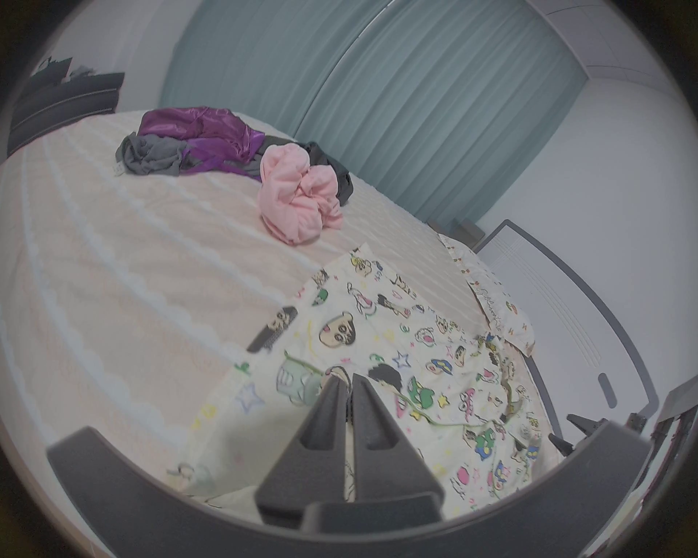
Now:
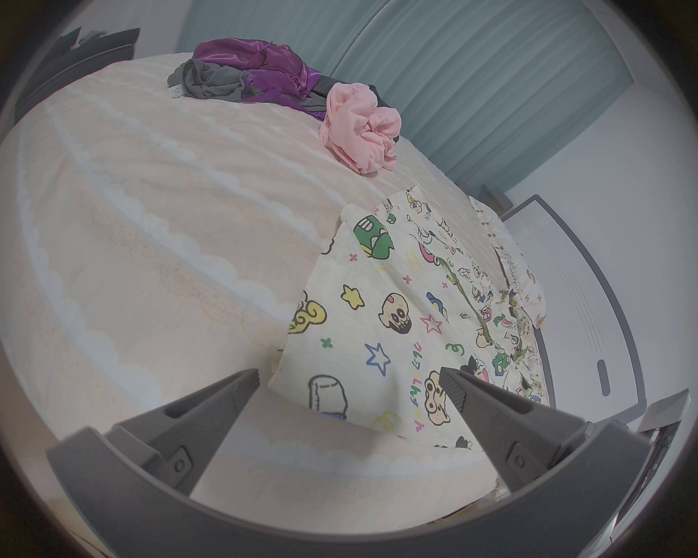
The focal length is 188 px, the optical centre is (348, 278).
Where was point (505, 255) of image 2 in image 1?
[481, 291]
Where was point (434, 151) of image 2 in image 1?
[403, 191]
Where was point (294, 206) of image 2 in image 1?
[196, 307]
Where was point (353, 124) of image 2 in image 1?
[276, 193]
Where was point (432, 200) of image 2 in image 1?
[390, 252]
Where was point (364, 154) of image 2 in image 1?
[292, 223]
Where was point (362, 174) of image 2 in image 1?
[295, 245]
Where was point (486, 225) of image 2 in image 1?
[458, 261]
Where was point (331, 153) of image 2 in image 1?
[262, 224]
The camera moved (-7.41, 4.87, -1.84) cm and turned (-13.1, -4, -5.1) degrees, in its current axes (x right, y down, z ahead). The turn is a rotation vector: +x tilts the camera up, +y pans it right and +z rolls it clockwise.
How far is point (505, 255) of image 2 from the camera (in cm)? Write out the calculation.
Match in image 1: (481, 291)
Lens distortion: too large to triangulate
Depth ~ 64.8 cm
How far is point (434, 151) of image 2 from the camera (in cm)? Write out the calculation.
Match in image 1: (403, 191)
Lens distortion: too large to triangulate
Depth ~ 120.6 cm
